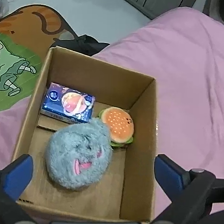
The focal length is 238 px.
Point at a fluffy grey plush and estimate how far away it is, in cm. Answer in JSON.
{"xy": [78, 153], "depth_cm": 26.6}
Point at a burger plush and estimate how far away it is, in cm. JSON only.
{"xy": [117, 124], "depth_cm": 32.3}
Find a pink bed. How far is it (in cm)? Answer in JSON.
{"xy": [208, 87], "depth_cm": 45.5}
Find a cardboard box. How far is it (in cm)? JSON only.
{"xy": [143, 144], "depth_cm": 29.3}
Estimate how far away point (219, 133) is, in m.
0.398
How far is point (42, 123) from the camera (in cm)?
32.8
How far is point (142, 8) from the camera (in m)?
1.348
